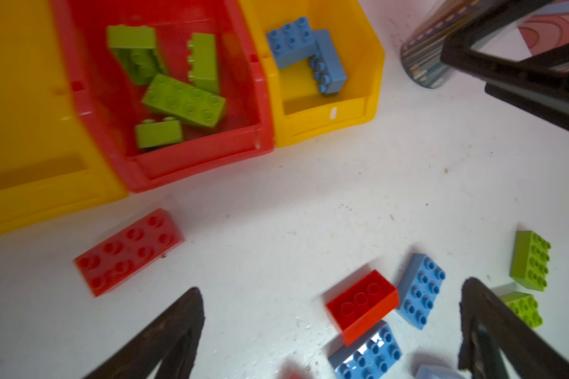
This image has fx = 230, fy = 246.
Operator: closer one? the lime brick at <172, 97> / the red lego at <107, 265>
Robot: red lego
